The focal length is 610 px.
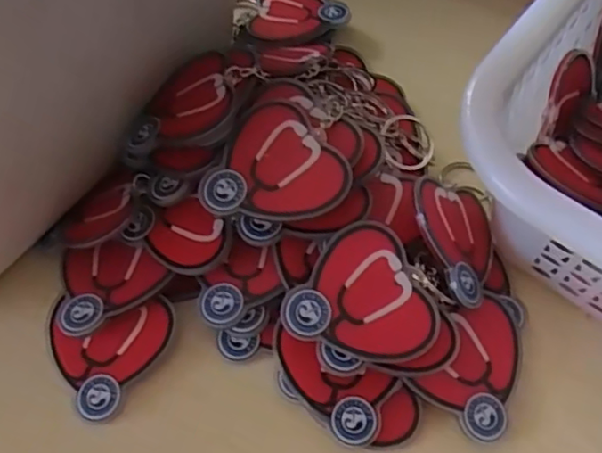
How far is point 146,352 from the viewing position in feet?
0.798

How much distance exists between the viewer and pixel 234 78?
0.252 metres

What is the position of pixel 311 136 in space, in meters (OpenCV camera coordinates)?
(0.004, -0.035, 0.240)

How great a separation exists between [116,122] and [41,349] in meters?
0.095

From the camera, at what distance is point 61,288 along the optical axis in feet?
0.823

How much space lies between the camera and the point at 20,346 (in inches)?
9.63

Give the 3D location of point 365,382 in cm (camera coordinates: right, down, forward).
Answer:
(2.5, 5.9, 23.5)

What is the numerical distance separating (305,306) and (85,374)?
0.299 ft

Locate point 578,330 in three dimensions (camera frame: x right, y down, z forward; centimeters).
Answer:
(11.4, 4.3, 25.4)

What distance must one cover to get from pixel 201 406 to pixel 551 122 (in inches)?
7.61

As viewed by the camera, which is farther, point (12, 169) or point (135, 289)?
point (135, 289)

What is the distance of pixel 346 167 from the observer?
0.234 meters

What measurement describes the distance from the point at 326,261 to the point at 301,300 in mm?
17

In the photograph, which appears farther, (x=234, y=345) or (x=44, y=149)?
(x=234, y=345)

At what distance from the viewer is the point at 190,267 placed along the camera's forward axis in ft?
0.793

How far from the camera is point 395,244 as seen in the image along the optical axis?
23.5 cm

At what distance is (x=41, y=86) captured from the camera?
198 mm

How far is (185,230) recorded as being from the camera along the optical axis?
250 mm

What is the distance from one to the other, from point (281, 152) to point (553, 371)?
0.139m

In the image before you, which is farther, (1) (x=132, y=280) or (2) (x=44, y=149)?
(1) (x=132, y=280)

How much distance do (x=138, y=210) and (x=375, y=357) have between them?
0.114m
